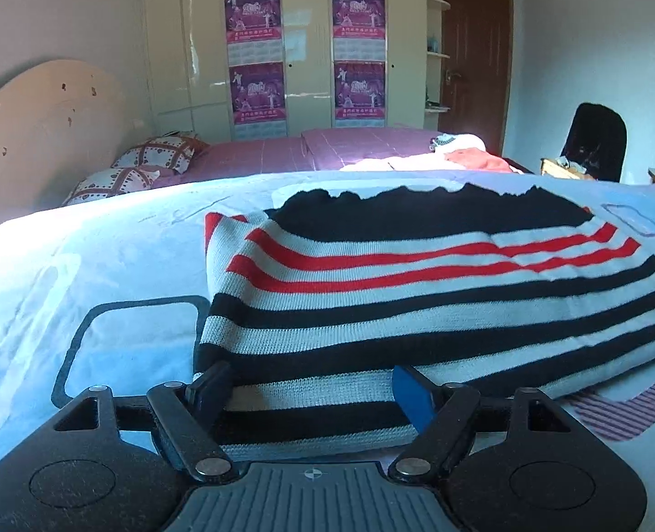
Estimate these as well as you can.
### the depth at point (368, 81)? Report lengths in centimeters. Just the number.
231.3

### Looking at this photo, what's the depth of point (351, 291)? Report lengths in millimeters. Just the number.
216

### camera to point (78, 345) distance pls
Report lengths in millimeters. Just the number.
191

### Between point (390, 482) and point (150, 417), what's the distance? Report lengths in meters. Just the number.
0.067

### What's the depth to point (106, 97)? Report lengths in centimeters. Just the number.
134.6

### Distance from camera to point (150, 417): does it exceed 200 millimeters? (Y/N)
N

